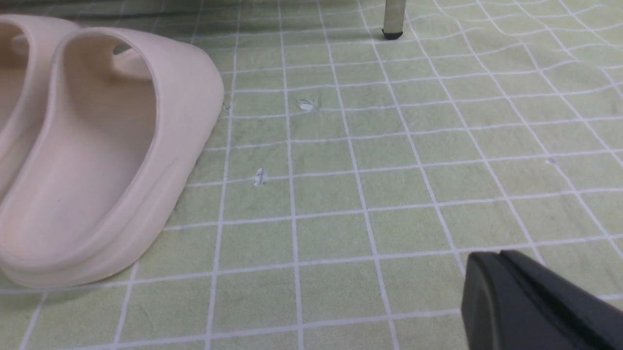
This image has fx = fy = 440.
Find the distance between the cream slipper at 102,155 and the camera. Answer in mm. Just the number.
324

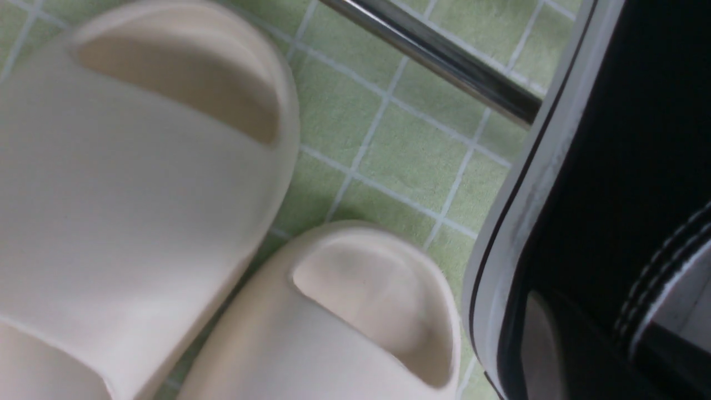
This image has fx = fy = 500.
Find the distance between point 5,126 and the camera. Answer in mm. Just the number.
159

